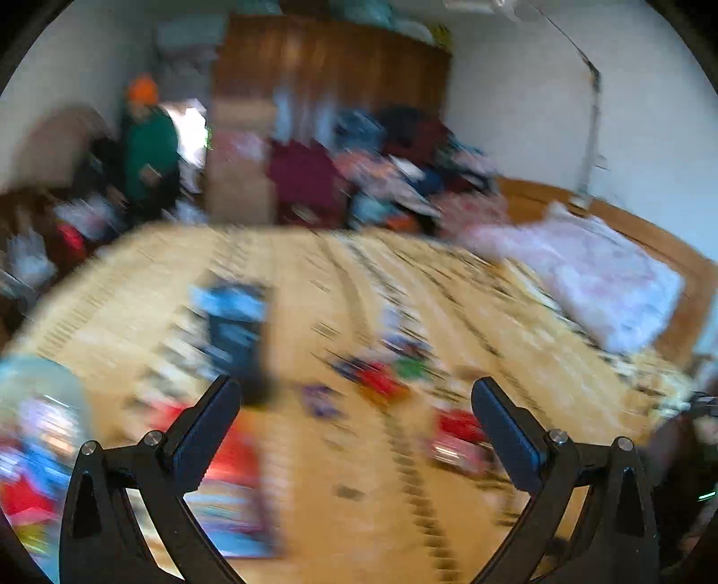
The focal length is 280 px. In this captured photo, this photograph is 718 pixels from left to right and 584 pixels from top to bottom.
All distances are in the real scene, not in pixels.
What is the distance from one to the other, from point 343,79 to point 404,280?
178.4cm

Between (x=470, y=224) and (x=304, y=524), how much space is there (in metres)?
1.510

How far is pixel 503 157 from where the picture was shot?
1.418m

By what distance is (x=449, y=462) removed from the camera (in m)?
0.334

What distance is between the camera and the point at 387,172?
1.666 m

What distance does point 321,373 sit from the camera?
1.634 feet

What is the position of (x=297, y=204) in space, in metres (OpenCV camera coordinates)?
(-0.370, -0.589, 1.611)

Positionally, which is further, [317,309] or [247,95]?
[247,95]

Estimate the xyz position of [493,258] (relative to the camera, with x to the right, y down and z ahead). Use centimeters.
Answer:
(52.3, -15.7, 96.2)

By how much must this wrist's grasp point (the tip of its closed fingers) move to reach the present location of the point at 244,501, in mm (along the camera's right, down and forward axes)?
(-137, 209, 116)

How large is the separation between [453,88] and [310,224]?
177.2 cm

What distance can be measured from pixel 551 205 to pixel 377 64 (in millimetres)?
1730

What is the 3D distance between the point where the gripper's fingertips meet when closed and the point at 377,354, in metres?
0.452

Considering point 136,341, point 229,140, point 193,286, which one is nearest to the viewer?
point 136,341

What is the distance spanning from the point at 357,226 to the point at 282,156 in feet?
2.281

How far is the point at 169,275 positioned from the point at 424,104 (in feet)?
7.424

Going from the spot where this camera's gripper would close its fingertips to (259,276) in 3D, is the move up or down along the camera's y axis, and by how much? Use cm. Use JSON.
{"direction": "up", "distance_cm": 10.4}

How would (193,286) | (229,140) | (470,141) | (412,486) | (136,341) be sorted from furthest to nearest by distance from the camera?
(470,141) > (229,140) > (193,286) > (136,341) > (412,486)

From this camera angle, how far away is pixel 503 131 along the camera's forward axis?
1.389m

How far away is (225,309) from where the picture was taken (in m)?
0.332

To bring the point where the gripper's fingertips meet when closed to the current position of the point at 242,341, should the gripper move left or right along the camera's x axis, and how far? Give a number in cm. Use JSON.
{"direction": "left", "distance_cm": 15.7}

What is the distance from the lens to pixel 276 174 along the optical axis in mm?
1502

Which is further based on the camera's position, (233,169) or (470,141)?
(470,141)

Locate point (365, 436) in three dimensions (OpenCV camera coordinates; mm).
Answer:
(13, 211, 389)

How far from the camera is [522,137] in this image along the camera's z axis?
1.252 meters

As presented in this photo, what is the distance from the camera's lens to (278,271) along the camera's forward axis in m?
0.870

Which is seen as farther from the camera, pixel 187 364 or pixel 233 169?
pixel 233 169
